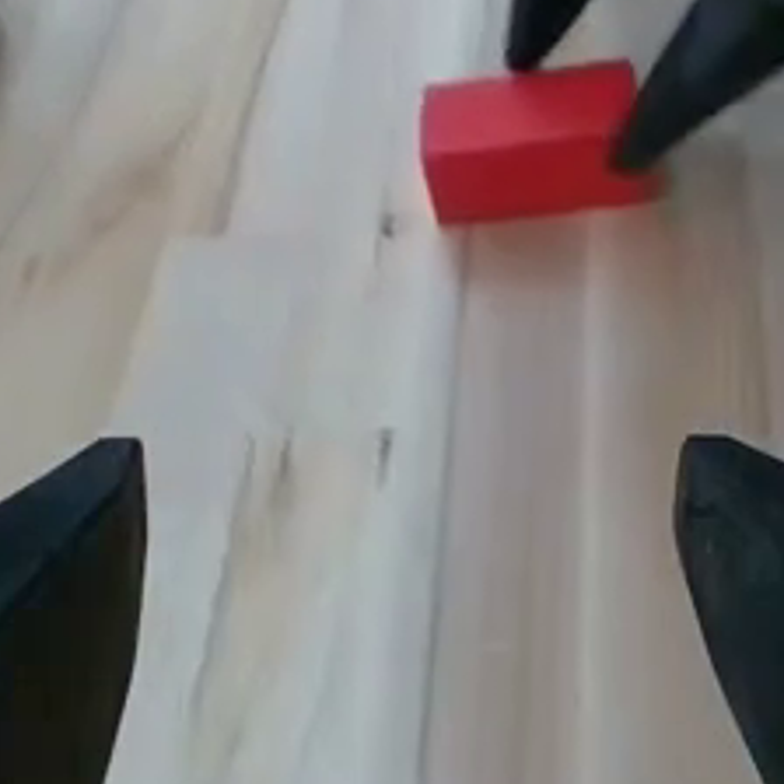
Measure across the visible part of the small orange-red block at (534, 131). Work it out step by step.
Actual size: about 4.0 cm
Endpoints: (527, 73), (545, 216)
Size in the image = sqrt((545 - 527)^2 + (216 - 73)^2) = 144 px
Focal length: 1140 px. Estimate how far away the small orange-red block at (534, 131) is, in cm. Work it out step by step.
Distance from the camera = focal length * actual size / size in the image = 1140 * 4.0 / 144 = 31.7 cm
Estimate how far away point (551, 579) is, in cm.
25.8
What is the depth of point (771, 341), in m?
0.283
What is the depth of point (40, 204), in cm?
38.8
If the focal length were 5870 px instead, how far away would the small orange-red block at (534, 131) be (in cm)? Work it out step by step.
Distance from the camera = focal length * actual size / size in the image = 5870 * 4.0 / 144 = 163.1 cm
